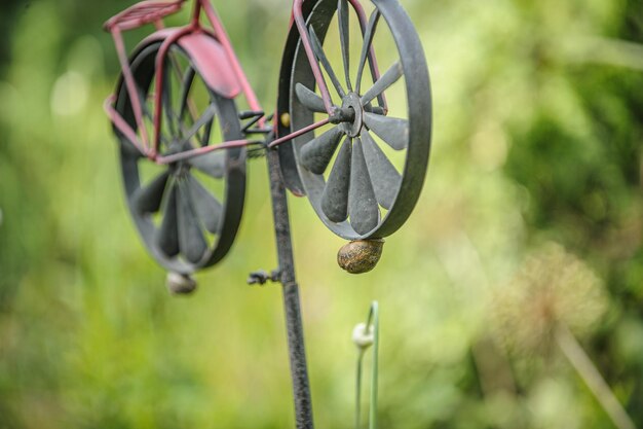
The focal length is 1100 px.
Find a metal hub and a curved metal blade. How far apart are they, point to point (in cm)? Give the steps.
Metal hub: at (352, 113), depth ≈ 63.3 cm
Curved metal blade: at (362, 194), depth ≈ 63.2 cm
Gap across the image ≈ 4.7 cm
Depth gap = 63.3 − 63.2 = 0.1 cm
Straight-line distance = √(gap across the image² + depth gap²) = √(4.7² + 0.1²) = 4.7 cm
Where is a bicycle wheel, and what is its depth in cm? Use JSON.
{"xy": [190, 185], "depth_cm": 80.9}
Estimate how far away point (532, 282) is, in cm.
110.8
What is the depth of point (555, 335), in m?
1.14
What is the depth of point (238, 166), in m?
0.73
